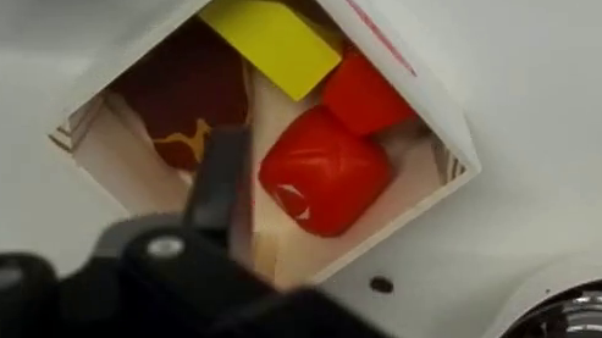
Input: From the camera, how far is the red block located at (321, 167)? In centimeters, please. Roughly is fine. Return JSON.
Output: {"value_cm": 38}
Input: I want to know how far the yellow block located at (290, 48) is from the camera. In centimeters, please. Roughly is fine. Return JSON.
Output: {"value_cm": 38}
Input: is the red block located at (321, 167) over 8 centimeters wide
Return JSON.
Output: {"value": false}
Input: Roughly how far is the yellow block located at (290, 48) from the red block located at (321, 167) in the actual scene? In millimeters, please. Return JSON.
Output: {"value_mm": 53}
